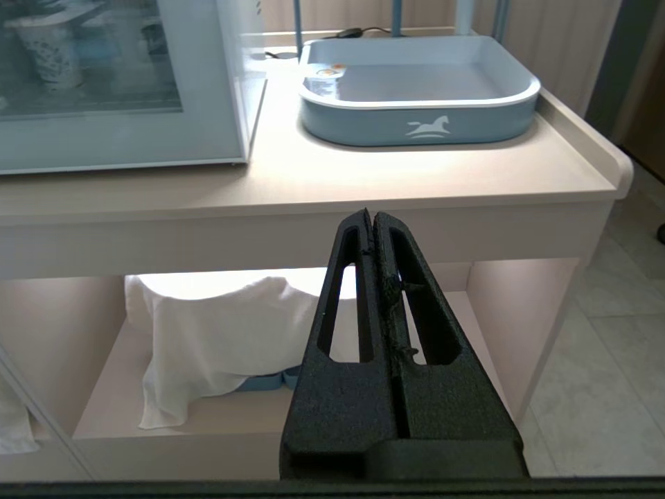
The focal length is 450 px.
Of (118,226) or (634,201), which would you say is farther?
(634,201)

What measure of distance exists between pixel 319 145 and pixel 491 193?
0.233 metres

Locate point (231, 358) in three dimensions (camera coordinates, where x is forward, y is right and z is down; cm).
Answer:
(81.0, -18.1, 19.6)

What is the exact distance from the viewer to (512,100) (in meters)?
0.572

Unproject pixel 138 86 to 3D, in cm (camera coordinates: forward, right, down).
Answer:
(49.4, -21.2, -17.8)

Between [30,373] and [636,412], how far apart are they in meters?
1.485

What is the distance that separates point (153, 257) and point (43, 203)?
13.4 cm

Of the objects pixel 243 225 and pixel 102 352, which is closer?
pixel 243 225

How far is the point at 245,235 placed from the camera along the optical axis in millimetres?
529

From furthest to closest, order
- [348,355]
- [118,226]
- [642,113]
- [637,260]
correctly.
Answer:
[642,113], [637,260], [348,355], [118,226]

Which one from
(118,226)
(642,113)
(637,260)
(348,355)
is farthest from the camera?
(642,113)

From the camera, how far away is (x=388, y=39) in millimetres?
833

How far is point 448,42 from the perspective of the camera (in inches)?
32.90

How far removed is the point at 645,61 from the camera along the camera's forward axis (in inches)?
83.67

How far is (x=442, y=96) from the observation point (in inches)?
29.27

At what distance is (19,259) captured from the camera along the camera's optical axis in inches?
21.35

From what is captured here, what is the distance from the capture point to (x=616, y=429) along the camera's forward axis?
1235 mm

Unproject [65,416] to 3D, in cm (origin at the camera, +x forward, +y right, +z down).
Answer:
(80.7, -48.0, 30.1)

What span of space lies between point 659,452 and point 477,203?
3.783 ft

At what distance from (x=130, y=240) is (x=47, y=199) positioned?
0.105 metres

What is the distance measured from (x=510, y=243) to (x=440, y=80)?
389mm

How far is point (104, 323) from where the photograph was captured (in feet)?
3.096
